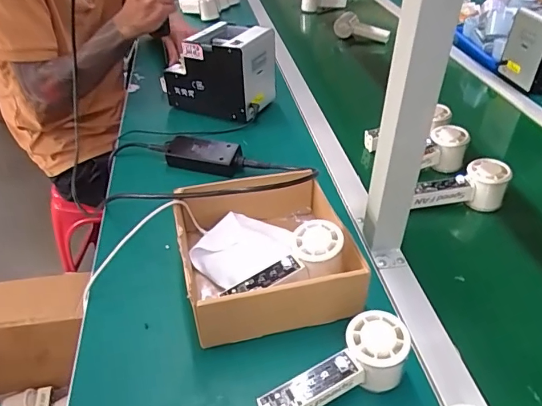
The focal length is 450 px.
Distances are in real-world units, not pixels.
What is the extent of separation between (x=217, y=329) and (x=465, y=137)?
497 millimetres

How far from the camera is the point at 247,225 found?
2.019 feet

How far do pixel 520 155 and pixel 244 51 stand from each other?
682mm

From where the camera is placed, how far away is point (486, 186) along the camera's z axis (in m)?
0.63

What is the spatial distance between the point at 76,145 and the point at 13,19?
299mm

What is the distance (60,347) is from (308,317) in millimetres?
760

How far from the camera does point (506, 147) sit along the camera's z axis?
1024mm

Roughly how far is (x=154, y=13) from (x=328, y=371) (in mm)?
644

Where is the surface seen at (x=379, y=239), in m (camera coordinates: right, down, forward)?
(0.136, 0.046, 0.562)

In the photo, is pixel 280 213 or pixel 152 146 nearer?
pixel 280 213

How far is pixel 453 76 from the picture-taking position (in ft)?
3.88

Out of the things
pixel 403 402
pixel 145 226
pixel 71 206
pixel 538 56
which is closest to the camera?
pixel 403 402

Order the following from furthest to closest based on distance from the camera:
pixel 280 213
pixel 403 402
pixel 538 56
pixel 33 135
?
pixel 33 135
pixel 538 56
pixel 280 213
pixel 403 402

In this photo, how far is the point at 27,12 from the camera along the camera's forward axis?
2.629 ft

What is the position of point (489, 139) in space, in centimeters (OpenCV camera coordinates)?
(51.3, -14.8, 105.7)

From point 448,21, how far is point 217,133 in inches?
19.49

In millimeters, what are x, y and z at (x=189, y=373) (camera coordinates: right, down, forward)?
(-83, 173, 456)

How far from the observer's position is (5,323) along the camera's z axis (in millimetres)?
872

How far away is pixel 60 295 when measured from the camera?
3.101 ft

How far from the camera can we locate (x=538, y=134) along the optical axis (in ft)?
3.24

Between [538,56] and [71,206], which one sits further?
[71,206]

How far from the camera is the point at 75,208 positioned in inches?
45.49

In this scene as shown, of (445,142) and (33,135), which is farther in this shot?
(33,135)
